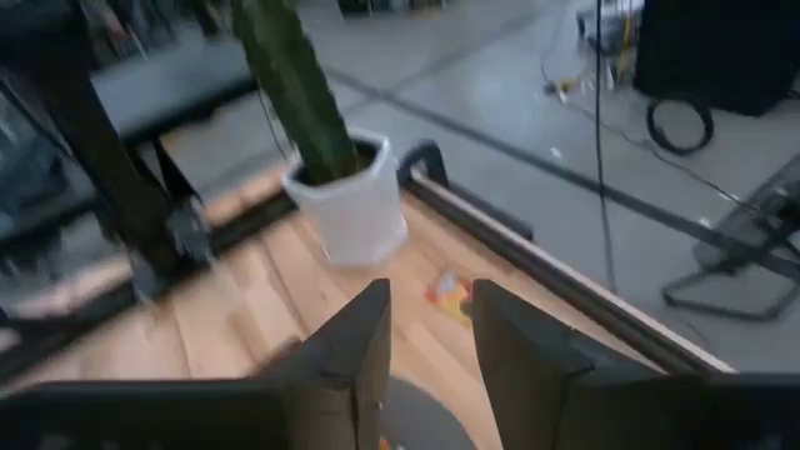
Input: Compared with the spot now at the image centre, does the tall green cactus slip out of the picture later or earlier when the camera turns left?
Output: Later.
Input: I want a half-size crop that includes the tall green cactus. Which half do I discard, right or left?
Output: Right.
